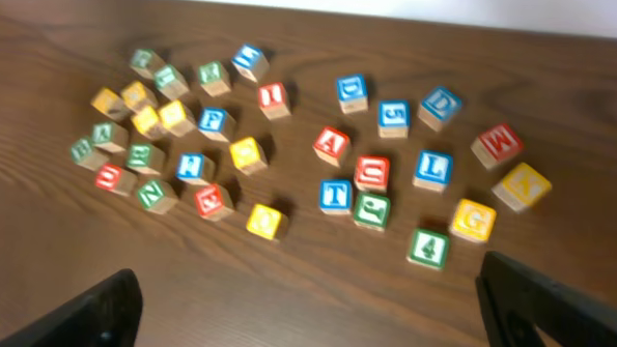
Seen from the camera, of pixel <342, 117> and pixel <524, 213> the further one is pixel <342, 117>.
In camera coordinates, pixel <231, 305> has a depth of 36.6 centimeters.
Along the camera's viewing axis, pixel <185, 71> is 47.5 centimeters out.
